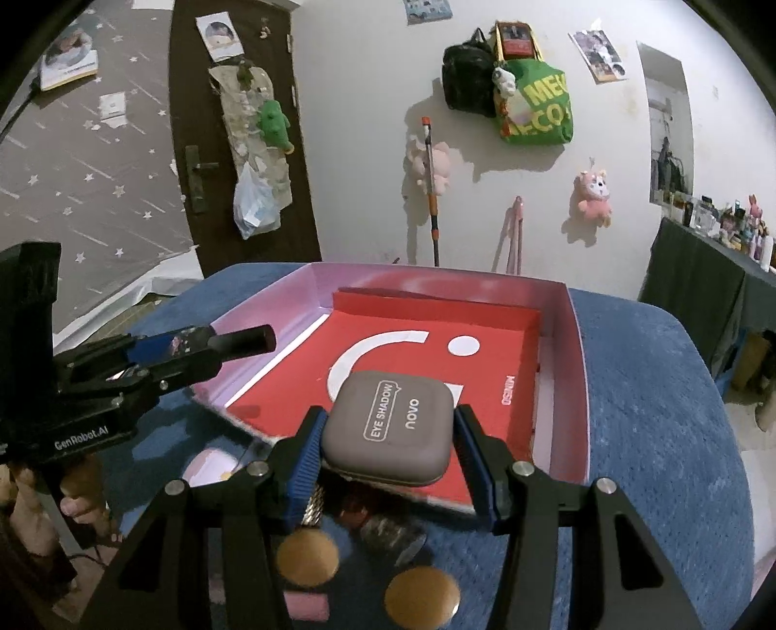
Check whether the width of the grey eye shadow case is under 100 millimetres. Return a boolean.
true
